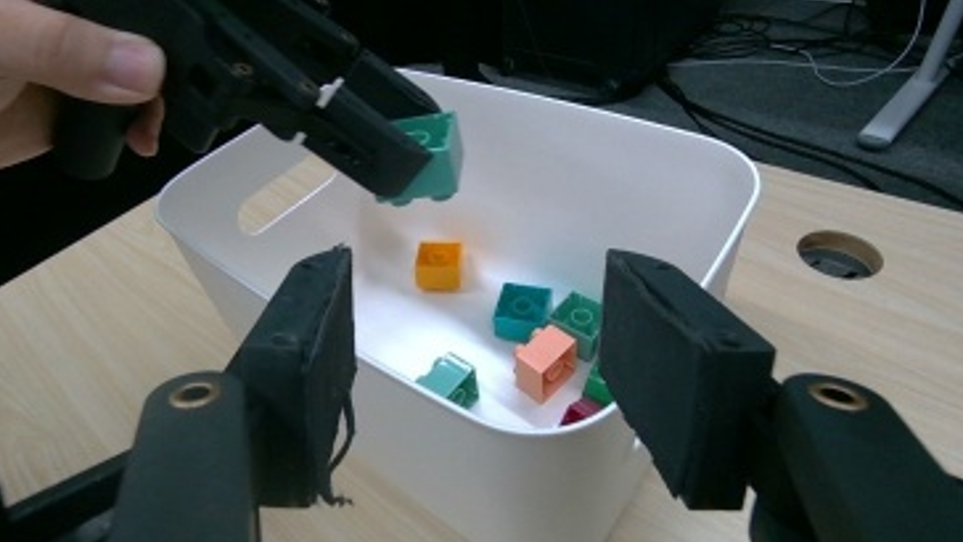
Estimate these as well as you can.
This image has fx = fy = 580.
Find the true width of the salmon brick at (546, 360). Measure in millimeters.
Best guess: 42 millimeters.
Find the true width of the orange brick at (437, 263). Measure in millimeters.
Best guess: 32 millimeters.
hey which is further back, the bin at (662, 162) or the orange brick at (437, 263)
The orange brick is the farther one.
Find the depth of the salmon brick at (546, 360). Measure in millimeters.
It's about 324 millimeters away.
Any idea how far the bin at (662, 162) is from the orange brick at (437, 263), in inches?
About 6.8 inches, straight-line.
